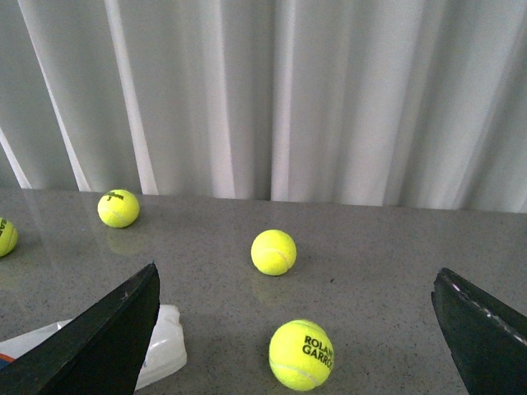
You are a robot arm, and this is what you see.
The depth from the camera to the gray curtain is 58.9cm.
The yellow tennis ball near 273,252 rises 6.3cm from the table.
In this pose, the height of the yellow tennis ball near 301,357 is 6.1cm.
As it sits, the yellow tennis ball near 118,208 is 6.4cm tall.
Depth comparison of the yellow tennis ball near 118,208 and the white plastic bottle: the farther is the yellow tennis ball.
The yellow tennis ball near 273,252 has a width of 6.5cm.
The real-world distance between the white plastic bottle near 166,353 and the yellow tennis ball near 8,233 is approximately 37.0cm.
